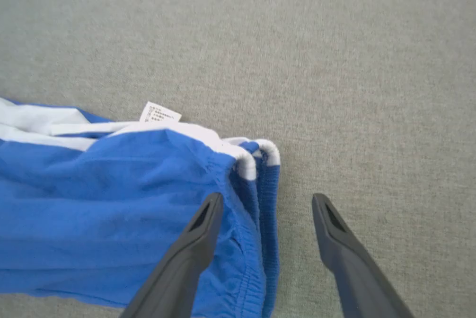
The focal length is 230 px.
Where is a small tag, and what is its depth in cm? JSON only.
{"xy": [156, 113], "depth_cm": 17.6}
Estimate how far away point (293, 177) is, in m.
0.172
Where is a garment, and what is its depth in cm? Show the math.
Location: (89, 186)
Endpoints: (107, 305), (129, 121)
Apparent size = √((129 - 107)² + (305 - 121)²) = 185 px
Actual size ≈ 12.2 cm
Distance = focal length · actual size / apparent size = 230 · 12.2 / 185 = 15.2 cm
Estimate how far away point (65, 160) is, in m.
0.158
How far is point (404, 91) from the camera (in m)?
0.197
